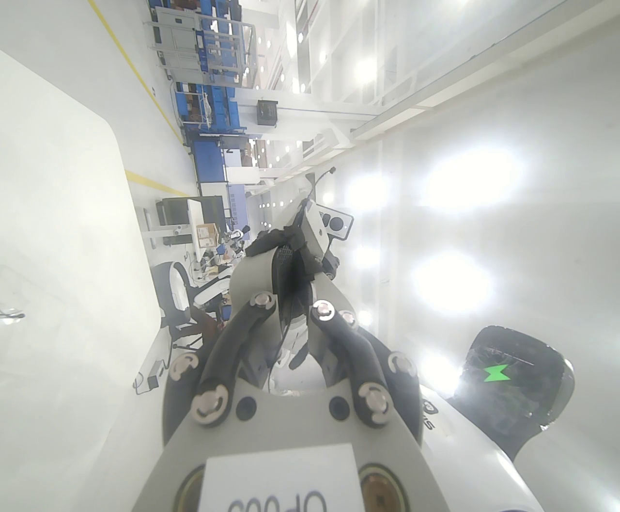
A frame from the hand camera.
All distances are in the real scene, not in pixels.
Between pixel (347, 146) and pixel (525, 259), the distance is 176.8 in.
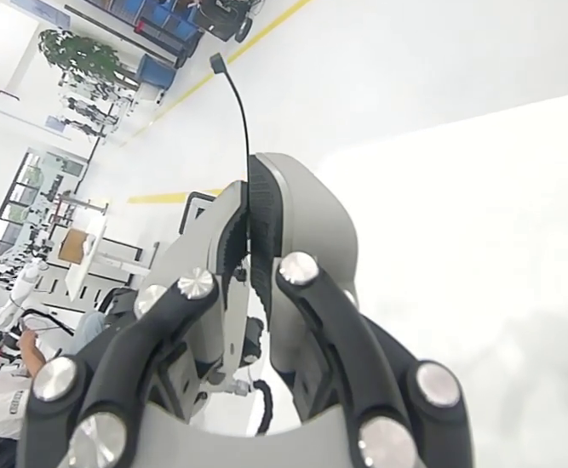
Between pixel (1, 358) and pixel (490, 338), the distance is 104.7 in.
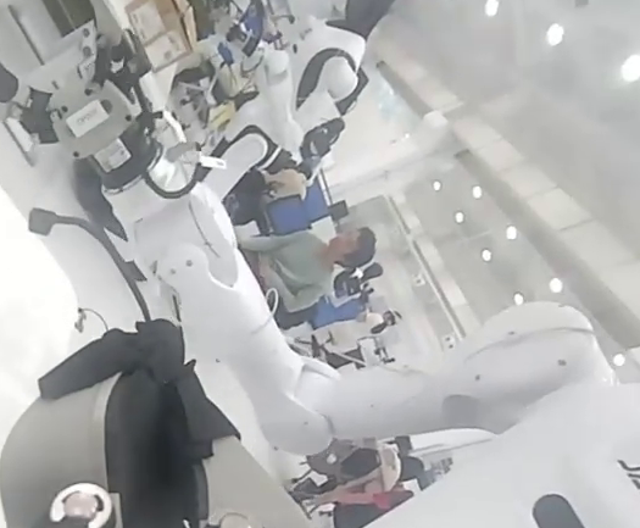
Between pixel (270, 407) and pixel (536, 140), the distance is 270.8 in.
